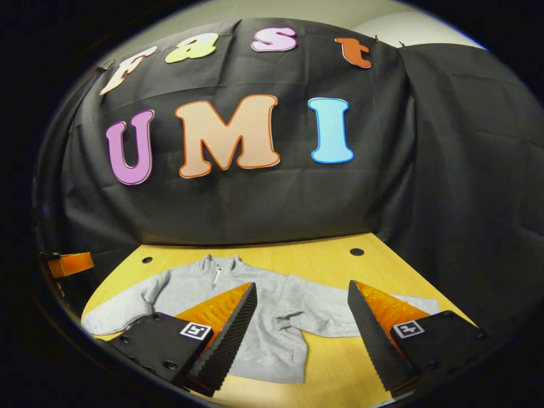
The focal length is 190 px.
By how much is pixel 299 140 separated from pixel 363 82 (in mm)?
515

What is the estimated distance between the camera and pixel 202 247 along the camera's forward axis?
675 mm

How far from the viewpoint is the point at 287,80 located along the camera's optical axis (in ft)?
1.840

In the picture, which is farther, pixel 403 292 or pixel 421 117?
pixel 421 117

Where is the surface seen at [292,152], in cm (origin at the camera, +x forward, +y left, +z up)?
(61.6, -6.8, 20.8)

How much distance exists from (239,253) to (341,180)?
49.6 centimetres

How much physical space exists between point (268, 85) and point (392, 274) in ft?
2.830

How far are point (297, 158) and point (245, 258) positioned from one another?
436 millimetres

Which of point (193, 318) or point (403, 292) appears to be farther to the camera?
point (403, 292)

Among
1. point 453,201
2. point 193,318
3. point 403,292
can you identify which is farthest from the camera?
point 453,201

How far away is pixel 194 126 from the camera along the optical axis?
0.543 m

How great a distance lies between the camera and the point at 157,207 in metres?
0.608

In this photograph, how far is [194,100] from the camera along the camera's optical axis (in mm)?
518

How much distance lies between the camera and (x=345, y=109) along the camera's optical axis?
625 mm

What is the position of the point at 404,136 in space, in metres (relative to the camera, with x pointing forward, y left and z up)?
(0.661, -0.636, 0.395)

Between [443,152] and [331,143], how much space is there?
0.558 metres

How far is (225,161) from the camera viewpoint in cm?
58.7

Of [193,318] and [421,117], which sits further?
[421,117]

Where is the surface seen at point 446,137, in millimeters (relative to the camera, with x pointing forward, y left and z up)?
(482, -776, 366)

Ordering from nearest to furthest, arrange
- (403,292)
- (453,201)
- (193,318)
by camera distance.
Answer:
(193,318) < (403,292) < (453,201)

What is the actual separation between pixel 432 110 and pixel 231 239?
116.3 cm

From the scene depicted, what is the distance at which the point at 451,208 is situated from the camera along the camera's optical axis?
1.686 feet

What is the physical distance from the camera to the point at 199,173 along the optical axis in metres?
0.585
